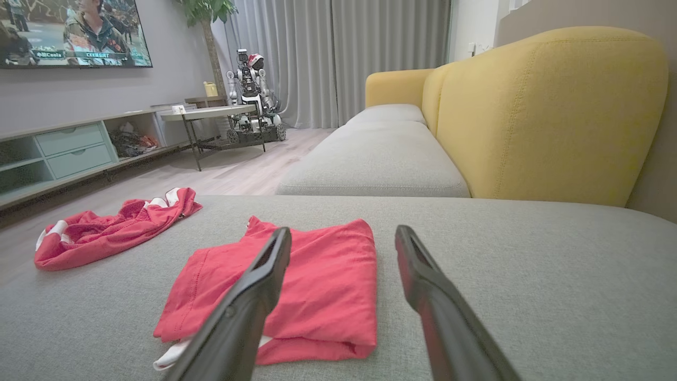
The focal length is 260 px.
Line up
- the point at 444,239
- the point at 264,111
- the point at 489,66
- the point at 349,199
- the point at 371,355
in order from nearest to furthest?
the point at 371,355 < the point at 444,239 < the point at 349,199 < the point at 489,66 < the point at 264,111

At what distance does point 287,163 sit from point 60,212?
1513mm

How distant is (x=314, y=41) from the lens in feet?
11.098

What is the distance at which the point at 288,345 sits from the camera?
0.219m

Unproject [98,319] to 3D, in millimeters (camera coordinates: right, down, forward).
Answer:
(-262, 143, 278)

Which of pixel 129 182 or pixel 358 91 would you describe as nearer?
pixel 129 182

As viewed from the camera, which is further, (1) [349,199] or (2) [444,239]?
(1) [349,199]

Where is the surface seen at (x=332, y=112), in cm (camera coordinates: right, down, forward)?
(-6.3, -106.2, 365.9)

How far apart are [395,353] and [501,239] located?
22.7 centimetres

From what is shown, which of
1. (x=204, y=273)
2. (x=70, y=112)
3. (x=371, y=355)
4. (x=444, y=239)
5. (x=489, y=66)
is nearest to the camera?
(x=371, y=355)

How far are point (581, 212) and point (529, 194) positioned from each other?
5.29 inches

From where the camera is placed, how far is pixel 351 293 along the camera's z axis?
226 millimetres

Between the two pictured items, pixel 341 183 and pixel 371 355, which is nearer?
pixel 371 355

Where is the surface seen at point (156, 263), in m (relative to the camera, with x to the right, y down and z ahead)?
(-0.249, 0.102, 0.358)

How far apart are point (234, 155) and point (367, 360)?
103.93 inches

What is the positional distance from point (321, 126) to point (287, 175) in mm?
3116

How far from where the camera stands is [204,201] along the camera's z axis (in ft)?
1.870

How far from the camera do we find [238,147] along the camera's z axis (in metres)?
2.728

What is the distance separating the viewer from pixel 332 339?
8.14 inches

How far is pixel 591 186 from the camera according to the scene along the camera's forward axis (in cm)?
49.7

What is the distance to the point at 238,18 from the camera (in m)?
3.481

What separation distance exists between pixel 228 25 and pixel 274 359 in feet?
14.178

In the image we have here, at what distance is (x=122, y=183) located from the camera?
6.690ft
